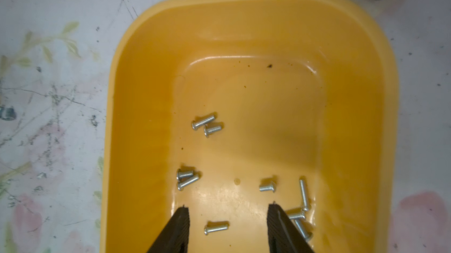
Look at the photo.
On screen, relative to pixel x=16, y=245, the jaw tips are higher.
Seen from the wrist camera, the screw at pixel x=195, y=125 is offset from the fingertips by 3 cm to the left.
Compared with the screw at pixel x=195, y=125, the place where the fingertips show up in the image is lower.
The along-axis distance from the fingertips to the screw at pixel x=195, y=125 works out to 8 cm.
